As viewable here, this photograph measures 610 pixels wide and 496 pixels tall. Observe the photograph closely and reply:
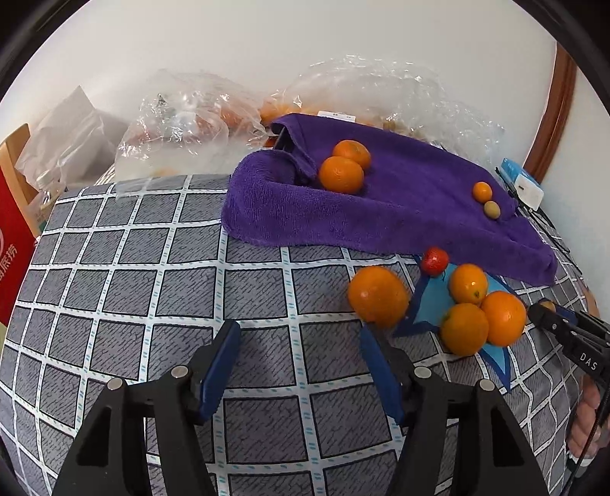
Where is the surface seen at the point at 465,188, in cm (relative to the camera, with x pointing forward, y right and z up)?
(28.1, 23.4, 9.1)

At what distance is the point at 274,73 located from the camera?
1.106ft

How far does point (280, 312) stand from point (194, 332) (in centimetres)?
4.8

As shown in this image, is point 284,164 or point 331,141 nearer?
point 284,164

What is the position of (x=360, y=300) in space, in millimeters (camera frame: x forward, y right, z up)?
(120, 29, -27)

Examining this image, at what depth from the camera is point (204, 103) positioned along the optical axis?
0.762 feet

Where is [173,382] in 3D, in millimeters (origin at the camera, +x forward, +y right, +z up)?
(61, -44, -44)

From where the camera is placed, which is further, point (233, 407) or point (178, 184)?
point (178, 184)

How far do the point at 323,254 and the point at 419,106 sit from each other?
0.37m

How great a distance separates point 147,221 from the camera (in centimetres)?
15.6

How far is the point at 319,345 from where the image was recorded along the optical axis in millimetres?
115

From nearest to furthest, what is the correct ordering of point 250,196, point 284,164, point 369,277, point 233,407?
point 233,407 < point 369,277 < point 250,196 < point 284,164

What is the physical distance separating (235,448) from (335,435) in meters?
0.05

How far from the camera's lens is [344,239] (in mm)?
159

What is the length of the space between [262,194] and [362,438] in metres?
0.14

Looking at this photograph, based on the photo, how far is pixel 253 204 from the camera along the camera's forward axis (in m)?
0.14

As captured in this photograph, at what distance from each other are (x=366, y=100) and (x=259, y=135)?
0.23m

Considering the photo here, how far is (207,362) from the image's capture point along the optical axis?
7.4 centimetres

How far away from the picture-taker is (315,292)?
0.450 feet

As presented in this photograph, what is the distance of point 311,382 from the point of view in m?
0.10

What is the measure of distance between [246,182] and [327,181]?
7.4 cm

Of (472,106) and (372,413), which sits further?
(472,106)

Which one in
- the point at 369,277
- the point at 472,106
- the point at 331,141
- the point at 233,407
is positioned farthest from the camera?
the point at 472,106
